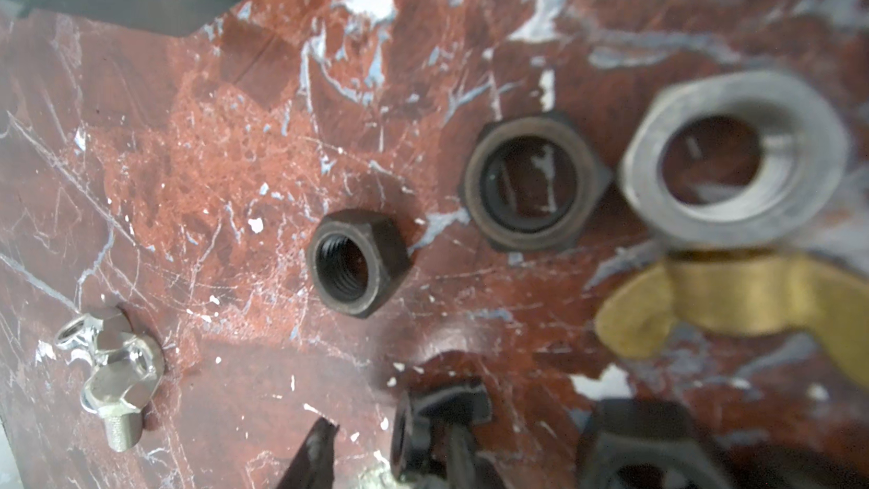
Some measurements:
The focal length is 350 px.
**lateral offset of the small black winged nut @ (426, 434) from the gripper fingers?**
0.012 metres right

